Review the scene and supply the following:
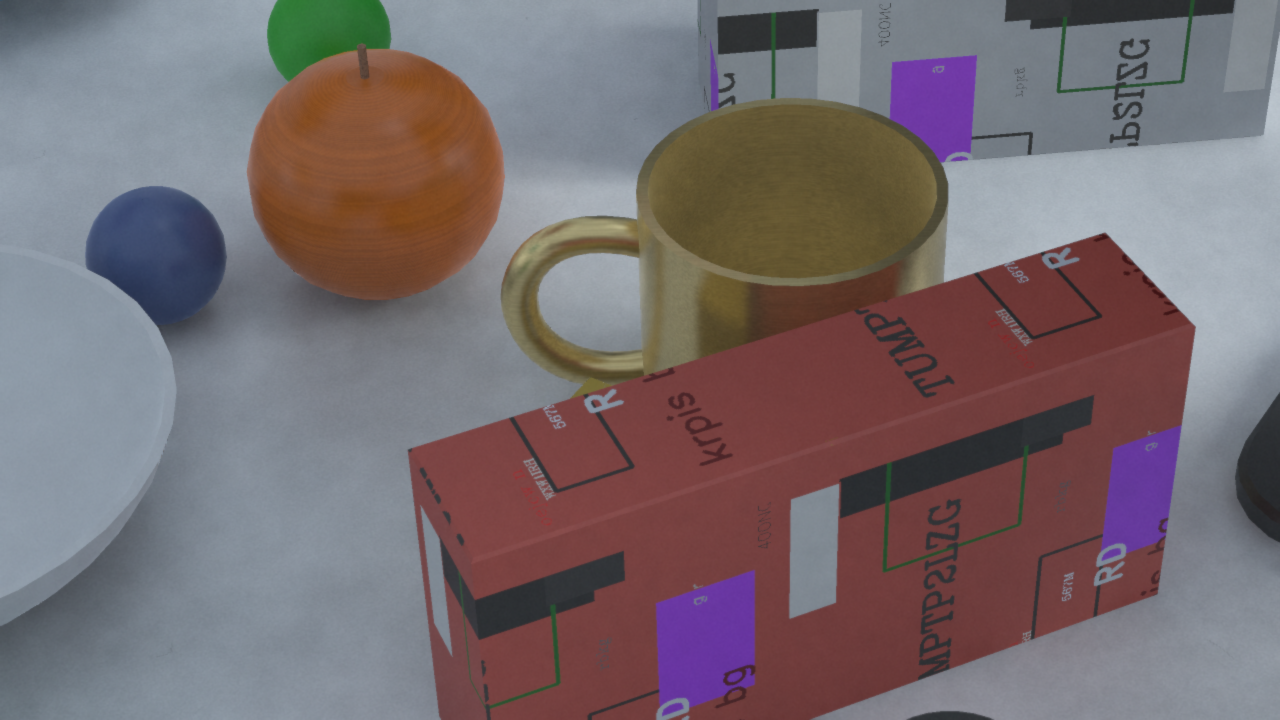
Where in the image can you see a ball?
(323, 31)

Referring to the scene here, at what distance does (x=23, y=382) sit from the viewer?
2.348 feet

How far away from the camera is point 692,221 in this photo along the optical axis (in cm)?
70.3

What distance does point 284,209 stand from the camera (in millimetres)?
721

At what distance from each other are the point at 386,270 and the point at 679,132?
0.10 m

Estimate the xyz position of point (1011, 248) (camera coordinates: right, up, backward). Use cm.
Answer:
(11.0, 3.3, -76.7)

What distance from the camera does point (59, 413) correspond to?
0.71 metres

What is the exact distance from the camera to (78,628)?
661 mm

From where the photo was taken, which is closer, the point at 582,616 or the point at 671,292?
the point at 582,616

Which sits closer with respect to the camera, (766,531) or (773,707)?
(766,531)

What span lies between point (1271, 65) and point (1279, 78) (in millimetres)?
43

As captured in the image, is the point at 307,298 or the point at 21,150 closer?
the point at 307,298

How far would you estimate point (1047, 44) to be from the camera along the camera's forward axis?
2.542ft

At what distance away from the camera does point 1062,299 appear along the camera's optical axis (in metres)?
0.61

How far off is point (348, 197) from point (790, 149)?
12.2cm

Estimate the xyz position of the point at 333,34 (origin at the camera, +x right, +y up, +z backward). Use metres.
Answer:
(-0.095, 0.101, -0.809)

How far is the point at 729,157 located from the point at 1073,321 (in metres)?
0.13

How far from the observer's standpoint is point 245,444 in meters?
0.71
